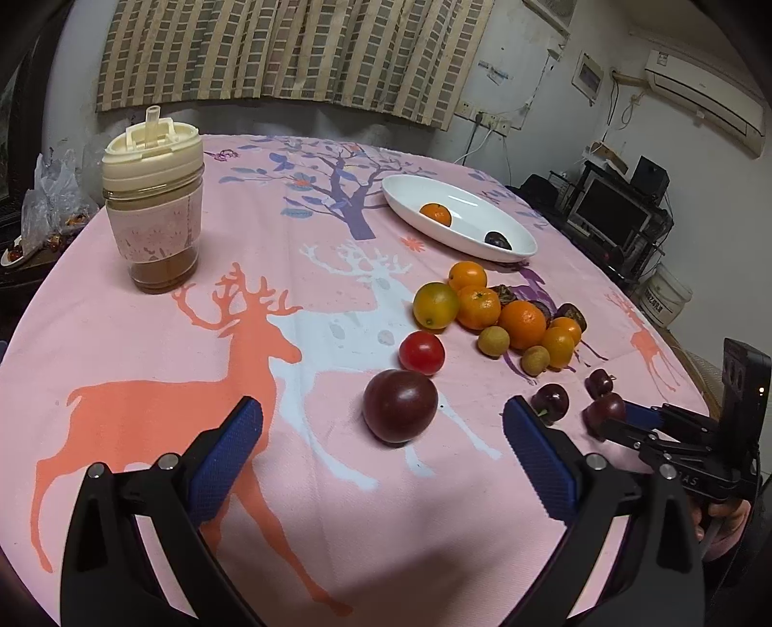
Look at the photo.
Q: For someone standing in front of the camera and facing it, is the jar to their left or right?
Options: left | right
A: right
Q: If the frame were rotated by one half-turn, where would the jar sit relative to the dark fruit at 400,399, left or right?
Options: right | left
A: right
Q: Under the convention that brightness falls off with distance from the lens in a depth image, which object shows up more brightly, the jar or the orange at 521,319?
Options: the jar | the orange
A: the jar
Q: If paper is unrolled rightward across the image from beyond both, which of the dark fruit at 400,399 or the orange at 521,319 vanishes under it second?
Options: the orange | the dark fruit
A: the orange
